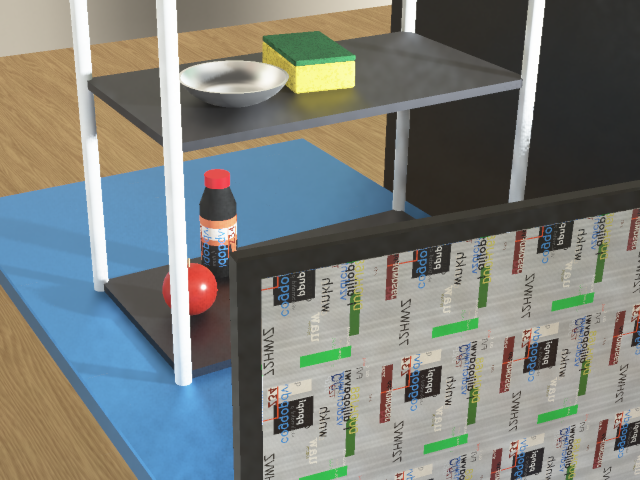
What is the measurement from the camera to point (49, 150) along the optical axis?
4.017 metres

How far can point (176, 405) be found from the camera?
1.070 m

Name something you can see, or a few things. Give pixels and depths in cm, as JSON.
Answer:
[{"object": "sponge", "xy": [310, 61], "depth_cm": 112.7}, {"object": "bowl", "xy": [233, 82], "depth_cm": 114.8}]

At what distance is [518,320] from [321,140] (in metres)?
3.745

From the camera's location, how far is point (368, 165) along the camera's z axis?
12.901ft

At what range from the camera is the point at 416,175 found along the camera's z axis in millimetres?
1808

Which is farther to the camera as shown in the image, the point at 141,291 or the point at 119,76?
the point at 141,291

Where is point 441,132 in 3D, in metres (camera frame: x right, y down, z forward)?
(0.194, -0.172, 1.721)

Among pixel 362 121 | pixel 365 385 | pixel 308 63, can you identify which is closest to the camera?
pixel 365 385

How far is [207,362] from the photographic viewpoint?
1.124m

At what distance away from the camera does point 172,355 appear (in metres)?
1.135

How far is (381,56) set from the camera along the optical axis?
4.165 feet

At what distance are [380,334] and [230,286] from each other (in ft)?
0.212

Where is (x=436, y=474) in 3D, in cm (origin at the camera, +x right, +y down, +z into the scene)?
(4.9, 9.9, 45.5)

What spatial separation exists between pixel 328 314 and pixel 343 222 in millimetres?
1048

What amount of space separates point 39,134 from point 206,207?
3.084 m

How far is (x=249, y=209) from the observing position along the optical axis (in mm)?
1500
